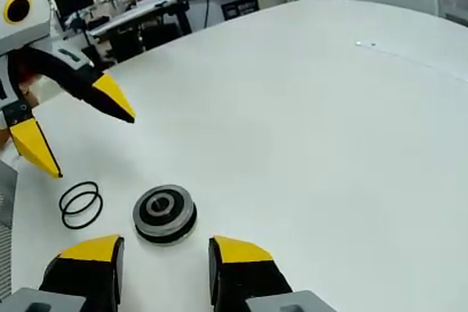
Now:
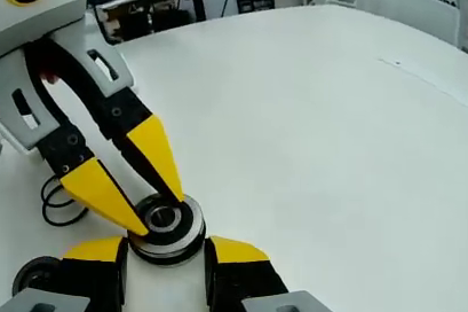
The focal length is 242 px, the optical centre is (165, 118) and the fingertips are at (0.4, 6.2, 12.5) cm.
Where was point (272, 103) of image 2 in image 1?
[255, 103]
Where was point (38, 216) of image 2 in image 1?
[58, 224]
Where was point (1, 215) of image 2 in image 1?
[25, 229]
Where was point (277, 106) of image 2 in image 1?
[260, 104]
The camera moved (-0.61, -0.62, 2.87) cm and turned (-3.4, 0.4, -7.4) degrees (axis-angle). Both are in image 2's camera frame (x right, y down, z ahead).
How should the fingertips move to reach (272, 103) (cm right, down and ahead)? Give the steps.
Match in image 1: (255, 103)
Lens distortion: too large to triangulate
Depth ≈ 22.6 cm
Right of the camera ≈ 10.8 cm
Down from the camera ≈ -1.5 cm
From the fingertips = (right, down, depth) − fingertips = (10.8, -1.5, 22.6) − (0.4, 6.2, 12.5) = (10.4, -7.7, 10.1) cm
Would closing now pinch that exact spot? no
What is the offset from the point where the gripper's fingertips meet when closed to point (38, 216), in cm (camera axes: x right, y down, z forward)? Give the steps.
Match in image 1: (58, 224)
Lens distortion: noticeable, but triangulation still works here
Without the rotation = (58, 224) rotated by (3.4, -0.4, 7.4) degrees = (47, 193)
Disparity in y = 193 − 216 = -23 px
Pixels from centre = 193 − 118 = 75 px
Depth = (focal length × move down − pixels from centre × move ahead) / disparity = (242 × (-0.62) − 75 × 2.87) / (-23) = (-150.04 − 215.25) / (-23) = -365.29 / (-23) = 15.9 cm
Right of the camera ≈ -9.9 cm
Down from the camera ≈ 7.6 cm
From the fingertips = (right, down, depth) − fingertips = (-9.9, 7.6, 15.9) − (0.4, 6.2, 12.5) = (-10.3, 1.4, 3.4) cm
Would closing now pinch that exact spot? no
